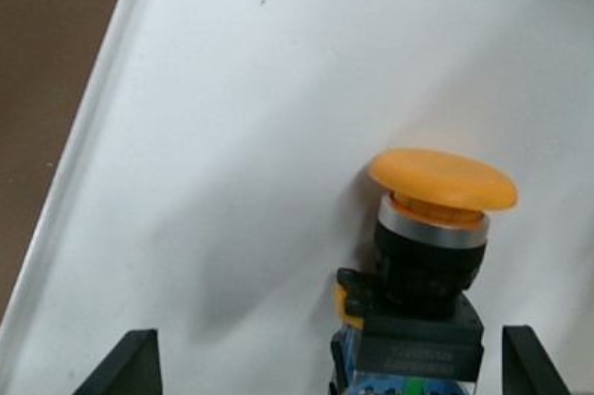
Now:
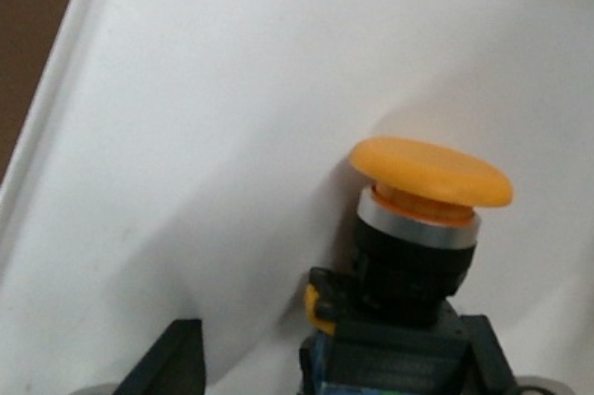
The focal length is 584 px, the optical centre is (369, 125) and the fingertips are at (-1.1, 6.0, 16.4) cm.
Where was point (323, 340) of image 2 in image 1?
[352, 334]
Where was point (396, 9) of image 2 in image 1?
[399, 31]
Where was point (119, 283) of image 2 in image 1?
[151, 281]
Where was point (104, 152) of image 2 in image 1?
[139, 162]
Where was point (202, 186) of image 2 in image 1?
[226, 192]
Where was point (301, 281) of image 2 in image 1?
[329, 281]
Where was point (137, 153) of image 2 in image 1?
[168, 163]
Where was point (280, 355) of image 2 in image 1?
[312, 345]
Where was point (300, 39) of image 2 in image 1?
[312, 60]
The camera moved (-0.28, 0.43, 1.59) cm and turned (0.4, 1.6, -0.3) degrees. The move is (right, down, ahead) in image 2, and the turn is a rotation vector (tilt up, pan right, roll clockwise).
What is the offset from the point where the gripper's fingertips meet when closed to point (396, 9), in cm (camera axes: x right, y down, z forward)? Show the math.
In image 1: (399, 31)
Lens distortion: small
With the camera's turn undone = (399, 31) rotated by (-0.4, -1.6, 0.3) degrees = (383, 35)
Disparity in y = 35 − 9 = 26 px
Pixels from centre = 35 − 125 = -90 px
Depth = (focal length × move down − pixels from centre × move ahead) / disparity = (584 × 0.43 − (-90) × 1.59) / 26 = (251.12 − (-143.1)) / 26 = 394.22 / 26 = 15.2 cm
Right of the camera = (x − centre x) × depth / focal length = (396 − 369) × 15.2 / 584 = 0.7 cm
Down from the camera = (y − centre y) × depth / focal length = (9 − 125) × 15.2 / 584 = -3.0 cm
From the fingertips = (right, down, depth) − fingertips = (0.7, -3.0, 15.2) − (-1.1, 6.0, 16.4) = (1.8, -9.0, -1.2) cm
Would the fingertips close on that exact spot? no
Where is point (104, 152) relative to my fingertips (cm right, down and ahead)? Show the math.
In image 1: (139, 162)
Lens distortion: small
With the camera's turn undone = (139, 162) rotated by (-0.4, -1.6, 0.3) degrees = (120, 165)
Disparity in x = 120 − 104 = 16 px
Pixels from centre = 120 − 369 = -249 px
Depth = (focal length × move right − pixels from centre × move ahead) / disparity = (584 × (-0.28) − (-249) × 1.59) / 16 = (-163.52 − (-395.91)) / 16 = 232.39 / 16 = 14.5 cm
Right of the camera = (x − centre x) × depth / focal length = (104 − 369) × 14.5 / 584 = -6.6 cm
Down from the camera = (y − centre y) × depth / focal length = (152 − 125) × 14.5 / 584 = 0.7 cm
From the fingertips = (right, down, depth) − fingertips = (-6.6, 0.7, 14.5) − (-1.1, 6.0, 16.4) = (-5.5, -5.3, -1.9) cm
Would the fingertips close on that exact spot? no
